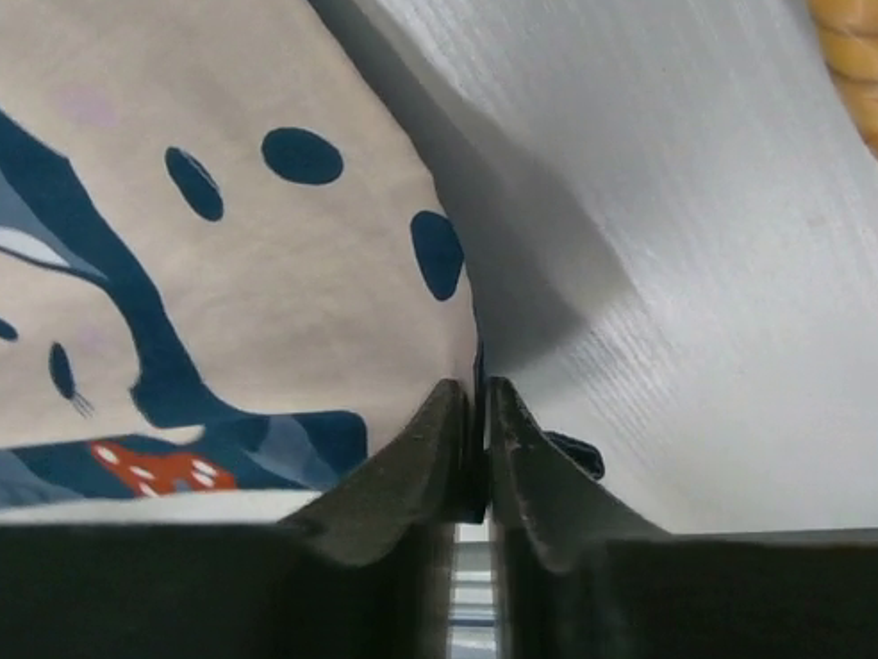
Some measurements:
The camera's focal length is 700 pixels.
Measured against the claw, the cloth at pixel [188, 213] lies left.
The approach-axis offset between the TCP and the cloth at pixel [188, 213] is 38 millimeters.
